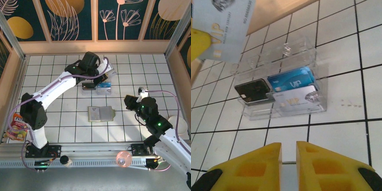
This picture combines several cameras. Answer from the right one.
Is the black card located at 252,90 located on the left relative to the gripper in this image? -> yes
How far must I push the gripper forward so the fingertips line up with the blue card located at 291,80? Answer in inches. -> 8.9 inches
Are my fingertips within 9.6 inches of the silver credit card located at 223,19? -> yes
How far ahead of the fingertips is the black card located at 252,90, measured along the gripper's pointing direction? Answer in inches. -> 10.3 inches
